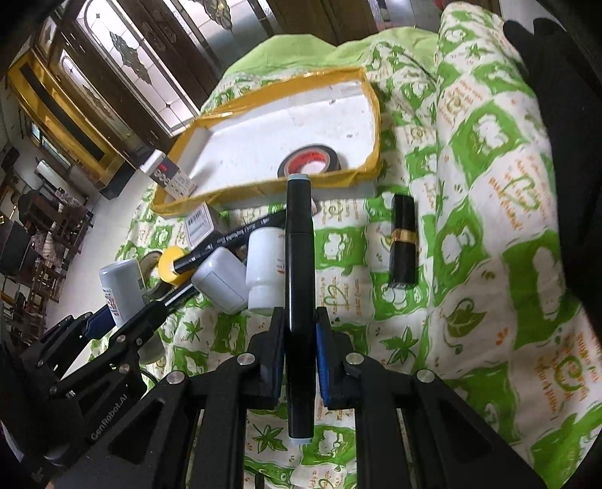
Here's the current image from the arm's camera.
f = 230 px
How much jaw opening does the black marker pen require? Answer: 1.4 centimeters.
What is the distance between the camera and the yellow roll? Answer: 21.4 centimeters.
